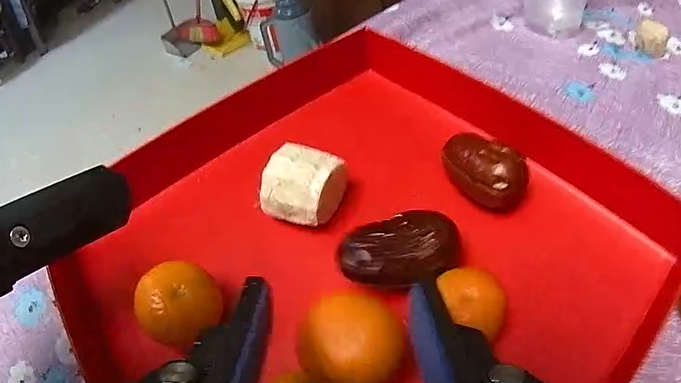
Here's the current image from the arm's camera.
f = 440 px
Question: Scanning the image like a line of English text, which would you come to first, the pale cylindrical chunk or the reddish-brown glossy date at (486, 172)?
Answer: The pale cylindrical chunk.

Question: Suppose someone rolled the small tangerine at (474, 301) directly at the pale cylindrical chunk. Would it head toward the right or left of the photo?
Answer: Left.

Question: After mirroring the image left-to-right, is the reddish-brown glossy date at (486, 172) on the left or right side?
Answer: Left.

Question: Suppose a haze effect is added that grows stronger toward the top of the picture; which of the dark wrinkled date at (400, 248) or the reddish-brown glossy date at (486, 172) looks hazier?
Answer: The reddish-brown glossy date.

